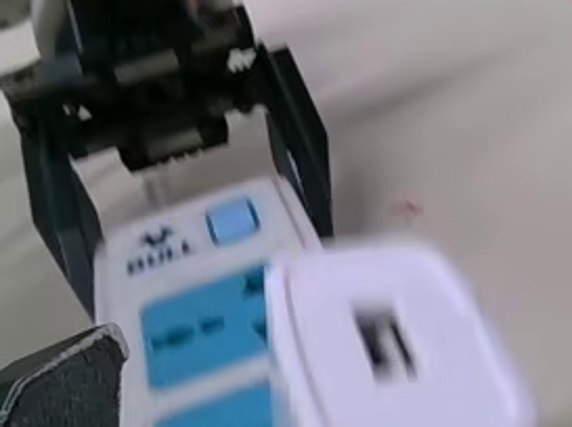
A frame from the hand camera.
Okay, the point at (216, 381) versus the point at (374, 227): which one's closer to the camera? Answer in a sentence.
Between the point at (216, 381) and the point at (374, 227), the one closer to the camera is the point at (216, 381).
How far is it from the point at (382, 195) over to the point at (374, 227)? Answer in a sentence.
The distance of the point at (382, 195) from the point at (374, 227) is about 1.6 centimetres.
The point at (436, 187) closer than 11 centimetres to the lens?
No
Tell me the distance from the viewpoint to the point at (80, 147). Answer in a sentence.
From the viewpoint of this photo, the point at (80, 147) is 24.4 centimetres away.
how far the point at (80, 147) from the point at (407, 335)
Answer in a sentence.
A straight line from the point at (80, 147) to the point at (407, 335) would be 17.6 centimetres long.
